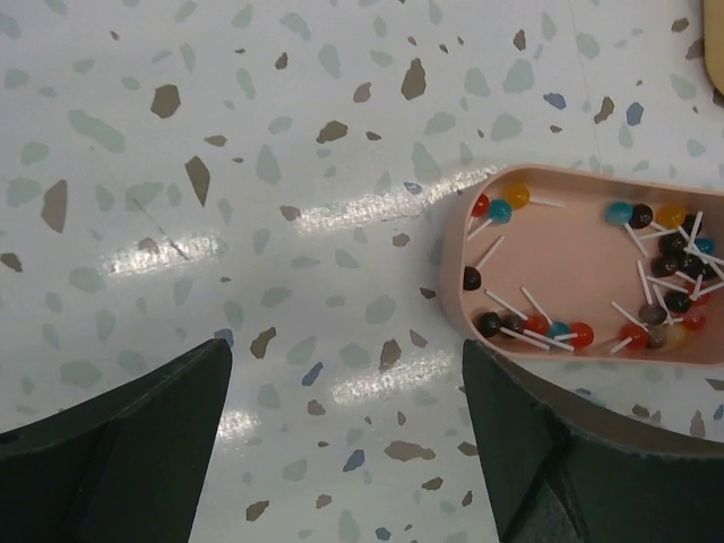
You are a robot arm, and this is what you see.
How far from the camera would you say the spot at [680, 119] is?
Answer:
Somewhere near 290 mm.
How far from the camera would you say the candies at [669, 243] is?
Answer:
Somewhere near 275 mm.
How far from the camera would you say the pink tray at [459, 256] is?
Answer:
Somewhere near 233 mm.
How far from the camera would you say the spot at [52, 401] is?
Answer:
Somewhere near 232 mm.
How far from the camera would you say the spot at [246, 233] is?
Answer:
Somewhere near 246 mm.
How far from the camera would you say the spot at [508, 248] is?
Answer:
Somewhere near 268 mm.
